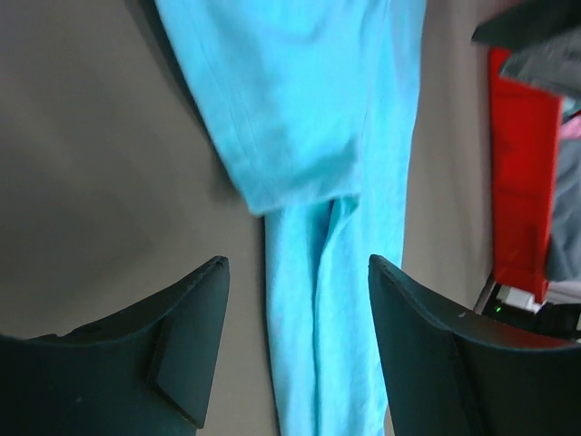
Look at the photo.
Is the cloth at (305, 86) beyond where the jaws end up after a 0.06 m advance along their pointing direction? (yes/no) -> Yes
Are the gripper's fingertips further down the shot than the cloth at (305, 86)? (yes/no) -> Yes
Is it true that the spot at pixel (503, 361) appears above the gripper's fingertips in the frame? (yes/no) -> No
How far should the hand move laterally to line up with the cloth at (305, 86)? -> Right: 0.004 m
